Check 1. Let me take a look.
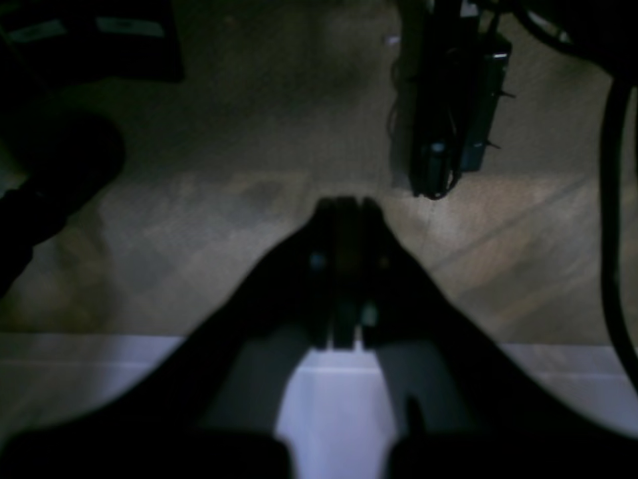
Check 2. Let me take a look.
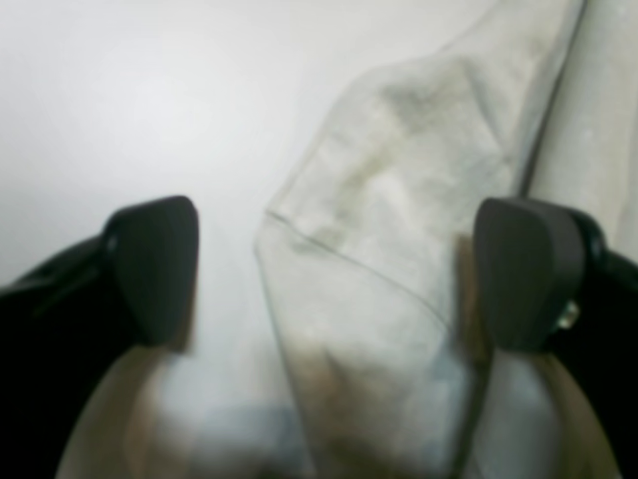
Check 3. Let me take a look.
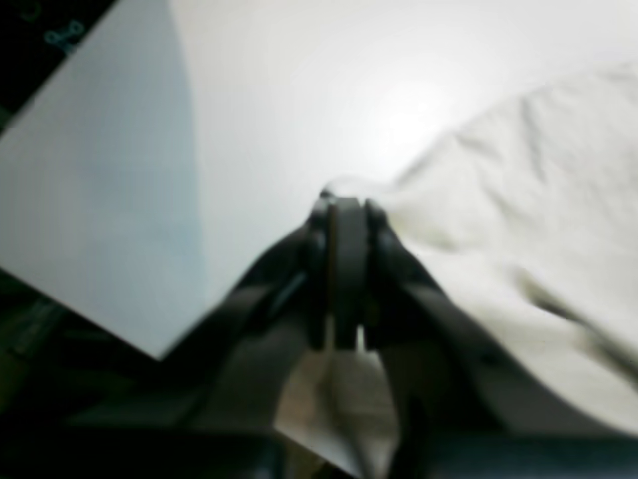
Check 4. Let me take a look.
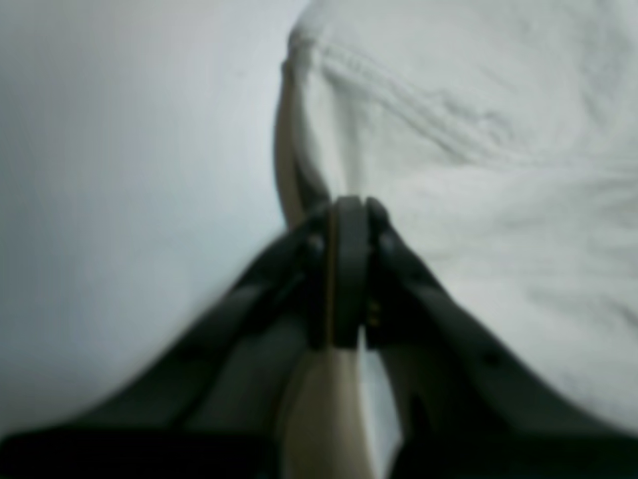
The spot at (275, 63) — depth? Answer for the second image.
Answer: 12.0cm
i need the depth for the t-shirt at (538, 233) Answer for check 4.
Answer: 14.8cm
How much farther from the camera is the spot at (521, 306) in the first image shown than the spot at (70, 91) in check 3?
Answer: 73.7cm
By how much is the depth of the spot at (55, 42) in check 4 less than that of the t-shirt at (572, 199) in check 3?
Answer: 11.7cm
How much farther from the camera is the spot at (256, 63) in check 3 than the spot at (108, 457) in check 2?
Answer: 12.8cm
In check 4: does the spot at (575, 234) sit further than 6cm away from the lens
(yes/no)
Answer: yes
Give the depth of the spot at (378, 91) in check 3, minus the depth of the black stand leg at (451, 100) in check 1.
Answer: -30.6cm
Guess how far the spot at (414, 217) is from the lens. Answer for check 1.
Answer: 77.8cm
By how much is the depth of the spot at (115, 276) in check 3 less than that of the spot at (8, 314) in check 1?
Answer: 94.2cm
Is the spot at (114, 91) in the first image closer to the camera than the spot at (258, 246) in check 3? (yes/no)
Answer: no
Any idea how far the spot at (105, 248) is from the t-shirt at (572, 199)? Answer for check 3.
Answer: 29.7cm
